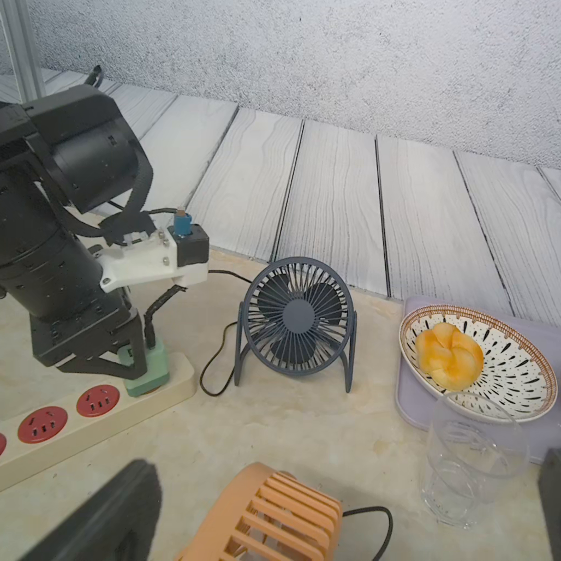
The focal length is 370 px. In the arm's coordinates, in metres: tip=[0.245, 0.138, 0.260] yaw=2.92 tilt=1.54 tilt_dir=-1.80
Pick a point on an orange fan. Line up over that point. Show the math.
Orange fan: pixel (268, 519)
Going straight down, the gripper lands: below the picture
Offset right in the picture: about -0.023 m
Offset up in the picture: about 0.051 m
Picture right, in the arm's axes = (cos(yaw), sin(yaw)) = (cos(2.92), sin(2.92)) = (-0.976, 0.220)
Picture up, in the arm's axes = (-sin(yaw), cos(yaw)) = (-0.220, -0.976)
Move = offset right * picture right + offset up * picture up = -0.023 * (-0.976, 0.220) + 0.051 * (-0.220, -0.976) = (0.011, -0.055) m
Target = tip + move = (0.245, 0.138) + (0.011, -0.055) = (0.256, 0.083) m
Distance to move = sqrt(0.011^2 + (-0.055)^2) = 0.056 m
Lined up before moving (within 0.02 m)? 0.056 >= 0.02, so no
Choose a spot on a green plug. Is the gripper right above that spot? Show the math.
Green plug: pixel (148, 373)
Going straight down, the gripper lands: below the picture
Offset right in the picture: about -0.164 m
Offset up in the picture: about 0.209 m
Picture right, in the arm's axes = (cos(yaw), sin(yaw)) = (cos(2.92), sin(2.92)) = (-0.976, 0.220)
Picture up, in the arm's axes = (-sin(yaw), cos(yaw)) = (-0.220, -0.976)
Move = offset right * picture right + offset up * picture up = -0.164 * (-0.976, 0.220) + 0.209 * (-0.220, -0.976) = (0.114, -0.240) m
Target = tip + move = (0.245, 0.138) + (0.114, -0.240) = (0.359, -0.102) m
Distance to move = sqrt(0.114^2 + (-0.240)^2) = 0.266 m
Lined up (within 0.02 m)? 0.266 >= 0.02, so no
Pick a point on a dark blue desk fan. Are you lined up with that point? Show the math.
Dark blue desk fan: pixel (298, 320)
Going straight down, the gripper lands: below the picture
Offset right in the picture: about -0.022 m
Offset up in the picture: about 0.271 m
Picture right, in the arm's axes = (cos(yaw), sin(yaw)) = (cos(2.92), sin(2.92)) = (-0.976, 0.220)
Picture up, in the arm's axes = (-sin(yaw), cos(yaw)) = (-0.220, -0.976)
Move = offset right * picture right + offset up * picture up = -0.022 * (-0.976, 0.220) + 0.271 * (-0.220, -0.976) = (-0.038, -0.269) m
Target = tip + move = (0.245, 0.138) + (-0.038, -0.269) = (0.207, -0.131) m
Distance to move = sqrt((-0.038)^2 + (-0.269)^2) = 0.272 m
Lined up (within 0.02 m)? 0.272 >= 0.02, so no
